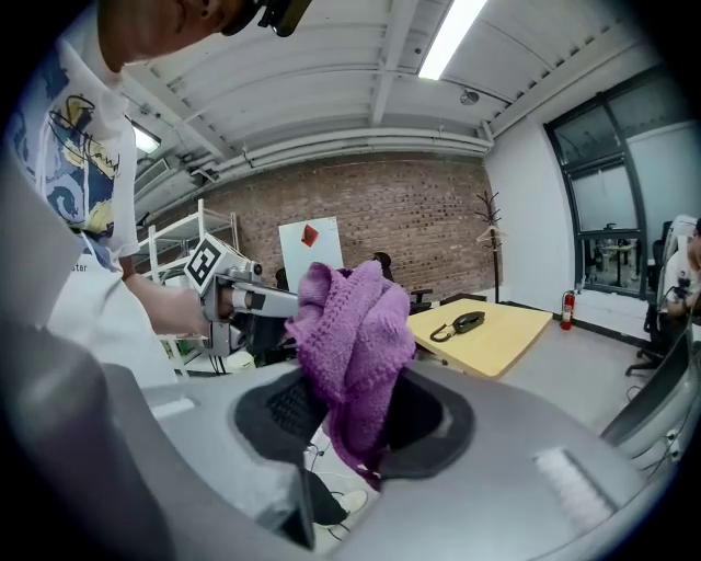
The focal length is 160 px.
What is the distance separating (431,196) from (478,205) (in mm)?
869

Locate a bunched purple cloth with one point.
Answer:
[357, 339]

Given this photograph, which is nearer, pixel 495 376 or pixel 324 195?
pixel 495 376

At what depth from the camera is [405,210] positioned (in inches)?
82.03

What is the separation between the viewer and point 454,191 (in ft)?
6.870

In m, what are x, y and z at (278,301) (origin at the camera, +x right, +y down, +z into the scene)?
(-0.087, 0.030, 0.175)

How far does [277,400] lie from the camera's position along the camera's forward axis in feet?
0.207

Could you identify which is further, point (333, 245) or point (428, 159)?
point (428, 159)

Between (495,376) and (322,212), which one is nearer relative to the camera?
(495,376)

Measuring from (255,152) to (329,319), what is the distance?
2300 mm

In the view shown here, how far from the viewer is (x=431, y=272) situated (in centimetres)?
218.8

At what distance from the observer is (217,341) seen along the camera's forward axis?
177mm

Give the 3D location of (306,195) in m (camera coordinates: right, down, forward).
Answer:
(-0.644, -1.043, 1.974)

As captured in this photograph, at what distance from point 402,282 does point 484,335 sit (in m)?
1.629

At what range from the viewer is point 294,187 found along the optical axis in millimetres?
1950

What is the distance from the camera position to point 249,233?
76.65 inches

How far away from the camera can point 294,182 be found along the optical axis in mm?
1943

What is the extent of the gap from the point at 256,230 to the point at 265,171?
2.780ft
